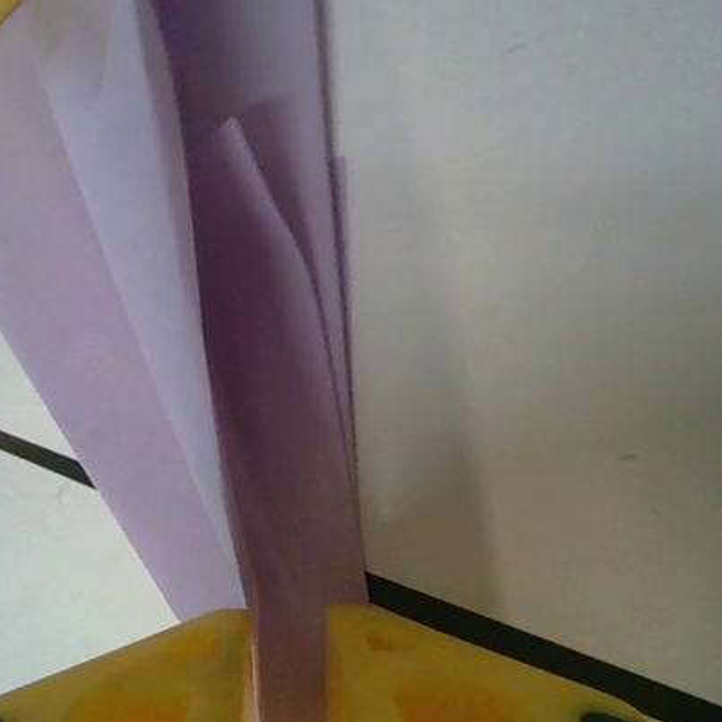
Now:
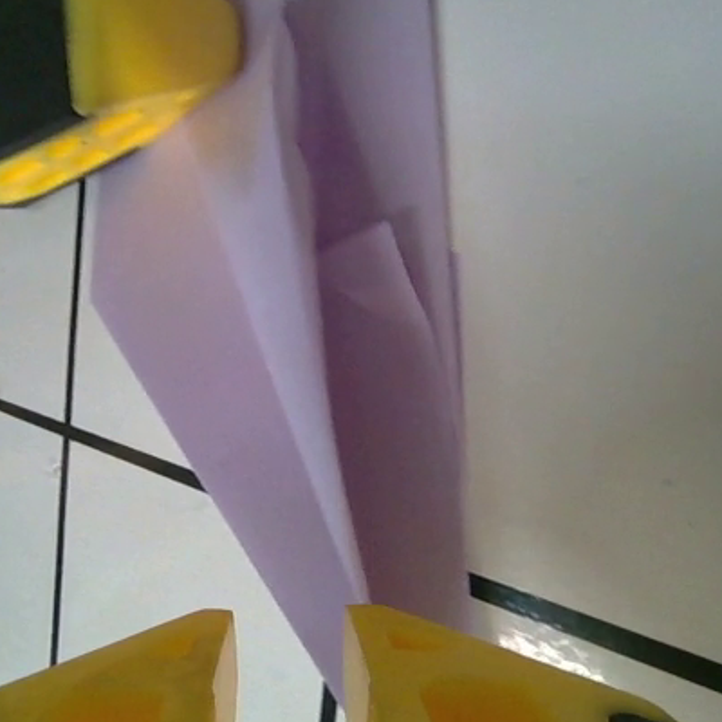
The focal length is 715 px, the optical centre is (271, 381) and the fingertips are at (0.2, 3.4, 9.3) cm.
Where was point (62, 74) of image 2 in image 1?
out of view
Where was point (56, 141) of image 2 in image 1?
out of view
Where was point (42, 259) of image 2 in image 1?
out of view
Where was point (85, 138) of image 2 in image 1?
out of view
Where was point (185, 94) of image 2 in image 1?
out of view
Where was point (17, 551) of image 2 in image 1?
out of view
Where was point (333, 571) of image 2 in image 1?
[220, 567]
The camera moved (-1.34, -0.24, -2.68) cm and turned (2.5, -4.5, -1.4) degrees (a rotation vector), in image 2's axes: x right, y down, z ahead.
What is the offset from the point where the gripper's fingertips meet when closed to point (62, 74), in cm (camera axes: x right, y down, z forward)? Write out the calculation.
Same point in image 1: out of view, so can't triangulate
Depth ~ 12.2 cm
Right of the camera = (x - centre x) * depth / focal length = (62 - 271) * 12.2 / 715 = -3.6 cm
Down from the camera = (y - centre y) * depth / focal length = (74 - 381) * 12.2 / 715 = -5.2 cm
Offset = (right, down, depth) - fingertips = (-3.6, -5.2, 12.2) - (0.2, 3.4, 9.3) = (-3.8, -8.6, 2.9) cm
Would the fingertips close on that exact spot? no
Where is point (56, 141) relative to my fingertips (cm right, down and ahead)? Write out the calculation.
Same point in image 1: out of view, so can't triangulate
Depth ~ 13.0 cm
Right of the camera = (x - centre x) * depth / focal length = (56 - 271) * 13.0 / 715 = -3.9 cm
Down from the camera = (y - centre y) * depth / focal length = (141 - 381) * 13.0 / 715 = -4.4 cm
Offset = (right, down, depth) - fingertips = (-3.9, -4.4, 13.0) - (0.2, 3.4, 9.3) = (-4.1, -7.8, 3.7) cm
Would the fingertips close on that exact spot? no
